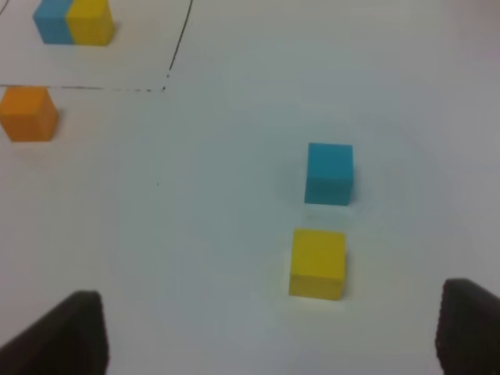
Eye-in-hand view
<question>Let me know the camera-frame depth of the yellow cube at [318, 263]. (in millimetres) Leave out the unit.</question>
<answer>353</answer>
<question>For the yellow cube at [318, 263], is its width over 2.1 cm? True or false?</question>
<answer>True</answer>
